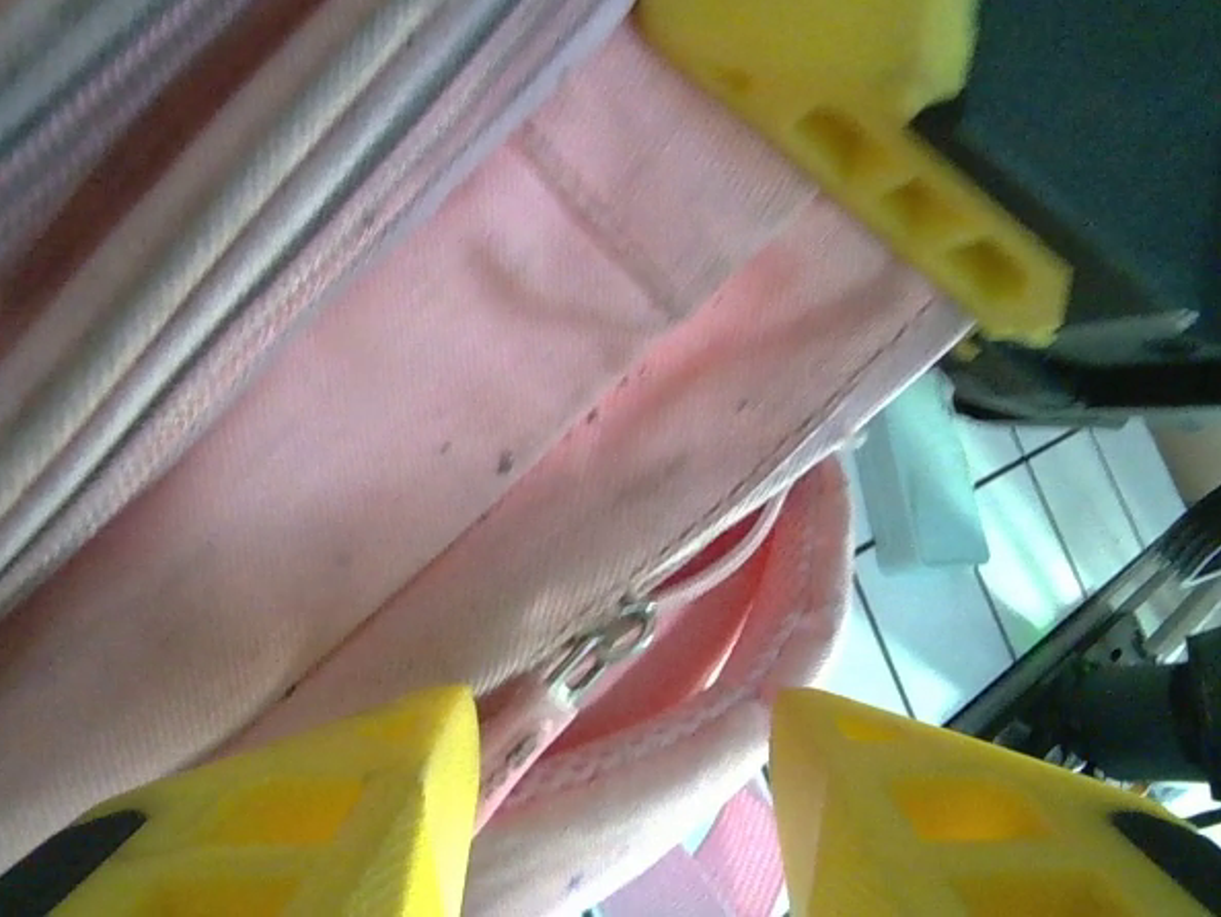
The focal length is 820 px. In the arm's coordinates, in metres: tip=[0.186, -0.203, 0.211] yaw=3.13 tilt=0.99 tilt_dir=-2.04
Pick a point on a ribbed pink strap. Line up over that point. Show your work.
Ribbed pink strap: at (728, 876)
Going straight down, the gripper lands at: (564, 727)
Error right in the image ≈ 0.183 m
Error up in the image ≈ -0.047 m
Image right, in the arm's axes = (cos(yaw), sin(yaw)) = (cos(3.13), sin(3.13)) = (-1.000, 0.012)
Image up, in the arm's axes = (-sin(yaw), cos(yaw)) = (-0.012, -1.000)
Move = error right × image right + error up × image up = 0.183 × (-1.000, 0.012) + (-0.047) × (-0.012, -1.000) = (-0.182, 0.049) m
Target = tip + move = (0.186, -0.203) + (-0.182, 0.049) = (0.004, -0.154) m
Length of the move = √((-0.182)² + 0.049²) = 0.188 m
Already lined up (within 0.02 m)? 0.188 ≥ 0.02, so no
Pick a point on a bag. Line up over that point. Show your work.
Bag: at (414, 352)
Going straight down, the gripper lands at: (564, 727)
Error right in the image ≈ -0.027 m
Error up in the image ≈ 0.042 m
Image right, in the arm's axes = (cos(yaw), sin(yaw)) = (cos(3.13), sin(3.13)) = (-1.000, 0.012)
Image up, in the arm's axes = (-sin(yaw), cos(yaw)) = (-0.012, -1.000)
Move = error right × image right + error up × image up = -0.027 × (-1.000, 0.012) + 0.042 × (-0.012, -1.000) = (0.026, -0.042) m
Target = tip + move = (0.186, -0.203) + (0.026, -0.042) = (0.212, -0.245) m
Length of the move = √(0.026² + (-0.042)²) = 0.049 m
Already lined up (within 0.02 m)? 0.049 ≥ 0.02, so no
